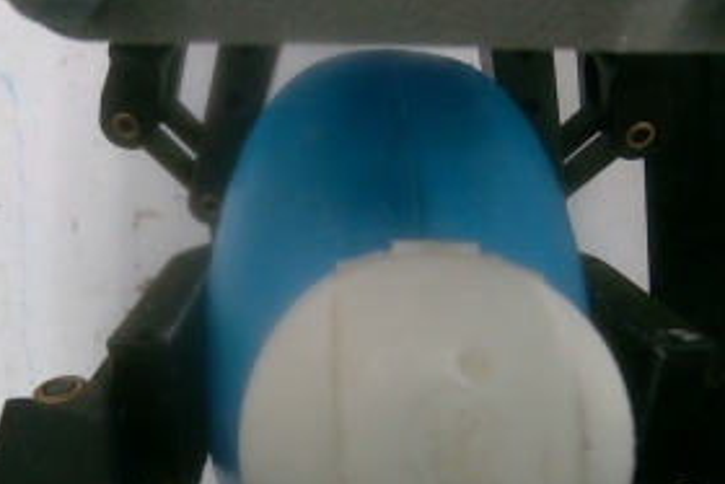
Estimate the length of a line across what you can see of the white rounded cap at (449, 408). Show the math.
Physical span ≈ 4.1 cm
Opposite edges: (244, 408), (627, 408)
Span in pixels = 627 − 244 = 383 px
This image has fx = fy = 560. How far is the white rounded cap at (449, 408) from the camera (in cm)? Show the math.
Distance from the camera = focal length × physical span / span in pixels = 560 × 4.1 / 383 = 6.0 cm
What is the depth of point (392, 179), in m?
0.069
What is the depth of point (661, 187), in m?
0.399
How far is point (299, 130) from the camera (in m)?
0.078
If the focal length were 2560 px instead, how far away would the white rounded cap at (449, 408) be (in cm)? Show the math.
Distance from the camera = focal length × physical span / span in pixels = 2560 × 4.1 / 383 = 27.4 cm
